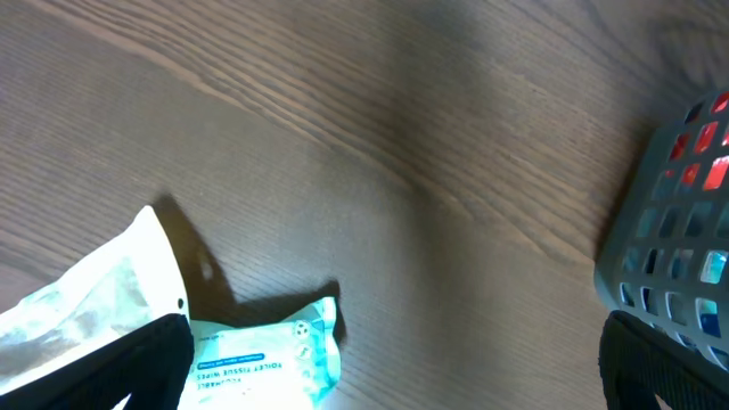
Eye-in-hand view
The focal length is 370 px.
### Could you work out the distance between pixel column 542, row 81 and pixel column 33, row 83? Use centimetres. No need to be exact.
Roughly 44 centimeters.

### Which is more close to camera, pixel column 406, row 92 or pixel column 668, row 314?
Should be pixel column 668, row 314.

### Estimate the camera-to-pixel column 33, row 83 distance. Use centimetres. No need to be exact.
Close to 30 centimeters.

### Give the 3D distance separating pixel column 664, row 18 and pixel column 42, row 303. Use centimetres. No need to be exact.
Roughly 61 centimeters in a straight line.

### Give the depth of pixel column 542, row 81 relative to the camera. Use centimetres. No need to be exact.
35 centimeters.

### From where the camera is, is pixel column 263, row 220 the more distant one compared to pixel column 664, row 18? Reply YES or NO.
NO

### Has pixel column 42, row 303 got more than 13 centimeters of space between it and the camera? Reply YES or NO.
YES

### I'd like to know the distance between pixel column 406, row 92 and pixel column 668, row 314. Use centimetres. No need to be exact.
Around 26 centimeters.

